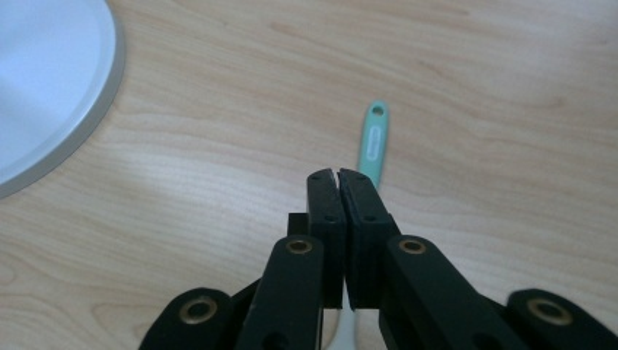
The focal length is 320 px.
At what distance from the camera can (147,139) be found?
0.690ft

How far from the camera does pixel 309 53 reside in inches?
9.04

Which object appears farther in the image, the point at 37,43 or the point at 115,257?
the point at 37,43

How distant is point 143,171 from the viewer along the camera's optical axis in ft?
0.664

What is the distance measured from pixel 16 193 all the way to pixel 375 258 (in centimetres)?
23.5

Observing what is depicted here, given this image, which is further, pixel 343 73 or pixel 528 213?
pixel 343 73

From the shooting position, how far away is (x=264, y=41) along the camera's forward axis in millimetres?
235

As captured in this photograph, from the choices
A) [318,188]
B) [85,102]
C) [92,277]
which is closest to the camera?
[318,188]

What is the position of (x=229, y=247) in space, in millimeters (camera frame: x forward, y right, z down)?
(184, -45, 42)

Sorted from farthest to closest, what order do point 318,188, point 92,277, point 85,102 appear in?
point 85,102 > point 92,277 > point 318,188

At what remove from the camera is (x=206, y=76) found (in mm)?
226

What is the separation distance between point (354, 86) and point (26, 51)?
0.773 ft

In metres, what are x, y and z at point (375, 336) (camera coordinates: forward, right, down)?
(0.167, 0.036, 0.085)

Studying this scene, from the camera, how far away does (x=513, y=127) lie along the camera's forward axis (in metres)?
0.204

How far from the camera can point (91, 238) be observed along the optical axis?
0.188 m

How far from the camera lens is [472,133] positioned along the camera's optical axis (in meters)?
0.204

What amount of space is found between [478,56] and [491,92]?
0.101ft

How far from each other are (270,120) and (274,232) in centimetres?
7.5

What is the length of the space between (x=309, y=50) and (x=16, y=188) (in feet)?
0.698

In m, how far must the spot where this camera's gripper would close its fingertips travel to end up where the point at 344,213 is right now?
0.023

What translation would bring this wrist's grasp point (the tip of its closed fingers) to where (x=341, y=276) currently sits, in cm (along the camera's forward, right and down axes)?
(-3.3, 0.0, 1.7)

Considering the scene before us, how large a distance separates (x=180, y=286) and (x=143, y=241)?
1.41 inches

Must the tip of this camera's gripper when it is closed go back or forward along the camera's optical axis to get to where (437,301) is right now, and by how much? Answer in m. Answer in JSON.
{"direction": "back", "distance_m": 0.058}

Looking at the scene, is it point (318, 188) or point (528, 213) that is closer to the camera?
point (318, 188)

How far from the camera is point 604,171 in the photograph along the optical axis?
0.193 metres

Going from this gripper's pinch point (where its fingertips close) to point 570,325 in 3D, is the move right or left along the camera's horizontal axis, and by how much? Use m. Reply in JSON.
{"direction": "right", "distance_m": 0.034}

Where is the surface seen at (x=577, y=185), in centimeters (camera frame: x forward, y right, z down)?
(19.0, 16.4, 0.6)
